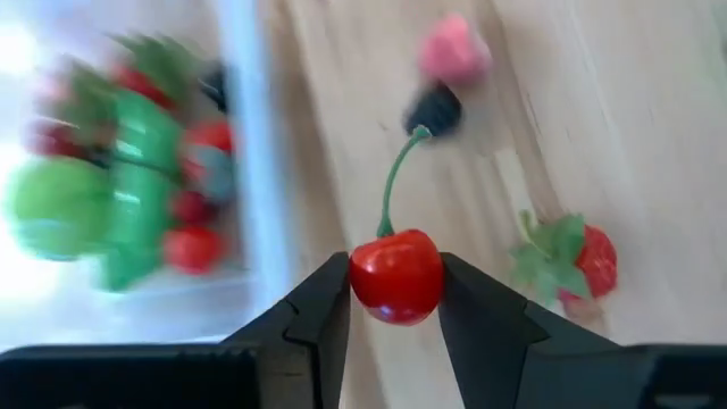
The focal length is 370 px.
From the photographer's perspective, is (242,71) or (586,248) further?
(242,71)

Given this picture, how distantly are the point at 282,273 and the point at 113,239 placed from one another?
3.18 inches

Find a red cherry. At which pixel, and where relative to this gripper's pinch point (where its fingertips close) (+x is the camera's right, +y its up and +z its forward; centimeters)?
[395, 276], offset (-0.3, 0.2, -1.9)

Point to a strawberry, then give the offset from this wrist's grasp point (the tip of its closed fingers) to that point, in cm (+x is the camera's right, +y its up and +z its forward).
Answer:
[574, 260], offset (7.2, -0.2, 3.5)

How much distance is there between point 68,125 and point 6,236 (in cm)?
10.0

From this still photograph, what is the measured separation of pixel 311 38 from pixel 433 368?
0.170 meters

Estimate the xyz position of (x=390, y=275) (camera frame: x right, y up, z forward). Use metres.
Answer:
(0.006, -0.017, 0.090)

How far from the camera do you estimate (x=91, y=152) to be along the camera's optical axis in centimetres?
17.5

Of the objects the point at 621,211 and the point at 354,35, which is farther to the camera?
the point at 354,35

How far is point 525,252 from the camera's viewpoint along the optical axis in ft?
0.531

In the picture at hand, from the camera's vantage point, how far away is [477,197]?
167 millimetres

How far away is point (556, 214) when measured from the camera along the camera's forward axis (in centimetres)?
16.1

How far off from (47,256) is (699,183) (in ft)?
0.956

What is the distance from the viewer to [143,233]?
16.9 cm

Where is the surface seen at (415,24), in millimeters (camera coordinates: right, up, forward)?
(23, 88, 175)

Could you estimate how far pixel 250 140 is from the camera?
17.7 cm

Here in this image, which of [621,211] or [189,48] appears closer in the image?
[621,211]

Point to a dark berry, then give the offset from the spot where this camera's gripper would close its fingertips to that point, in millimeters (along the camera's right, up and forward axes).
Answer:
[432,110], offset (19, 62, 52)

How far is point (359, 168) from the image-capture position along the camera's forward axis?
177 millimetres

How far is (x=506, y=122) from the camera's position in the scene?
16.6cm
